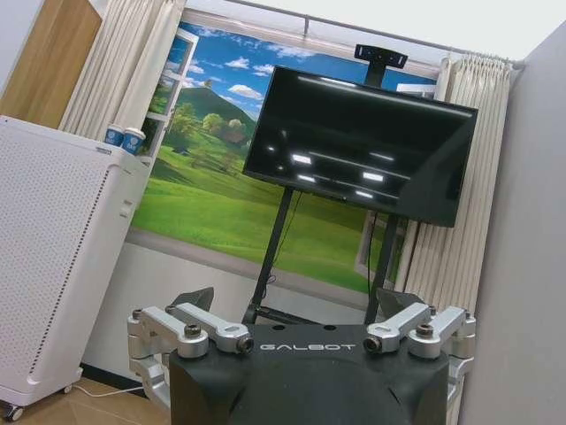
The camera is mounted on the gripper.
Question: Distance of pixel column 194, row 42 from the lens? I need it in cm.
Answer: 195.7 centimetres

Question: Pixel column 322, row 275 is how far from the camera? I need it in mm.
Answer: 1713 millimetres

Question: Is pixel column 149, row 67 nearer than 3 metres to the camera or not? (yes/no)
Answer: yes

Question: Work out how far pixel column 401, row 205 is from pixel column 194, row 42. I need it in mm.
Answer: 1458 millimetres

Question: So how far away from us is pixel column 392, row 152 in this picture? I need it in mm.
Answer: 1537 millimetres

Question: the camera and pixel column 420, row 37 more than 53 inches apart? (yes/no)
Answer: yes

